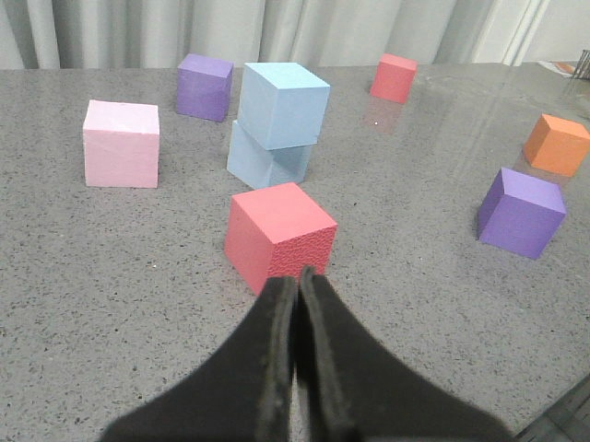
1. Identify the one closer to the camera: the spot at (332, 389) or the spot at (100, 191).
The spot at (332, 389)
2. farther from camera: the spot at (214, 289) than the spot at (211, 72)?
Nope
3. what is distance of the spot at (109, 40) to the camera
Approximately 660 millimetres
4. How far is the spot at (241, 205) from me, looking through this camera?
Approximately 340 millimetres
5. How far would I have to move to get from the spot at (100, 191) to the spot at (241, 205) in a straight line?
Approximately 160 millimetres
